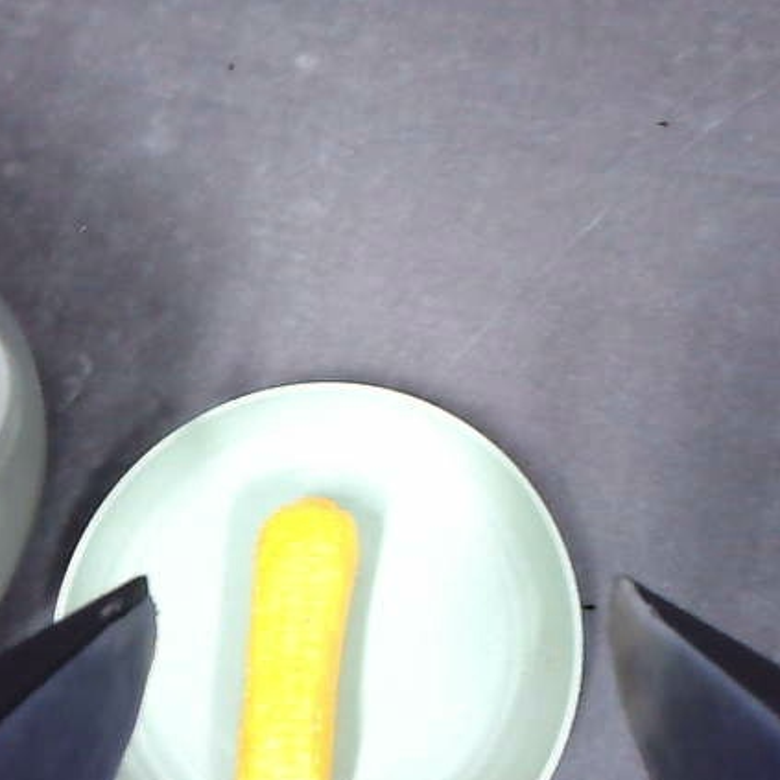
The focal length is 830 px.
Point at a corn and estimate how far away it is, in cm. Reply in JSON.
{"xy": [305, 567], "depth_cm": 30.8}
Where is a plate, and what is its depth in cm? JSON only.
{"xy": [461, 673], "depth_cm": 32.8}
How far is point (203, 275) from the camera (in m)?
0.40
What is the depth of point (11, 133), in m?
0.44
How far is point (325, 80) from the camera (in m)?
0.44
